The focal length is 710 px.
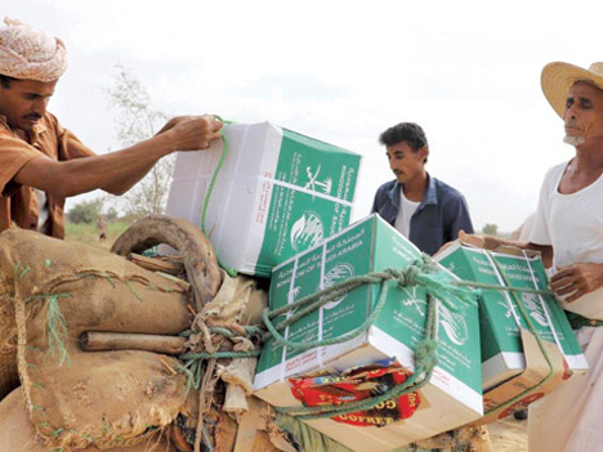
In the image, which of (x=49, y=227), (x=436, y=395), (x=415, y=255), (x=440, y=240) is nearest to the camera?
(x=436, y=395)

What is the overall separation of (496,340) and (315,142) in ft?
2.62

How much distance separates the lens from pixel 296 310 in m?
1.87

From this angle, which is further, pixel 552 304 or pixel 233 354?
pixel 552 304

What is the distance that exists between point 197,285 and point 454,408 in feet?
2.38

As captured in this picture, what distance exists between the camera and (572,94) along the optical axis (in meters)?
2.70

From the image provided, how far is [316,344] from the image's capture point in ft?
5.46

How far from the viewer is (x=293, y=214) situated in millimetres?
2167

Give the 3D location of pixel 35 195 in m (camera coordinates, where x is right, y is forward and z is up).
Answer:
(-0.88, 2.41, 0.10)

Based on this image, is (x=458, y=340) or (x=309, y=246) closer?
(x=458, y=340)

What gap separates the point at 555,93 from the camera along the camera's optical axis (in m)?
3.00

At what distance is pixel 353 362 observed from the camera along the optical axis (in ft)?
5.32

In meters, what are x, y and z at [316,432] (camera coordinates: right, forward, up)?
(0.04, 1.88, -0.55)

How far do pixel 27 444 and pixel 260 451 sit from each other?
0.57 metres

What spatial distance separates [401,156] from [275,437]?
2868mm

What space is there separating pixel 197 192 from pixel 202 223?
0.11m

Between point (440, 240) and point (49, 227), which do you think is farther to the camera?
point (440, 240)

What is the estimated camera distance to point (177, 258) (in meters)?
2.01

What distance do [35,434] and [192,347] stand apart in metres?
0.40

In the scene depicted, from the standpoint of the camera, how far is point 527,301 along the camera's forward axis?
2.25m

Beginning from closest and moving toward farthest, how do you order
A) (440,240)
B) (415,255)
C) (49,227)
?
1. (415,255)
2. (49,227)
3. (440,240)

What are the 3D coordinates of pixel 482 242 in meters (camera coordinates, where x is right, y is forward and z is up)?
(0.70, 2.71, -0.06)

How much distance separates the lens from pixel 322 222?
2252 mm
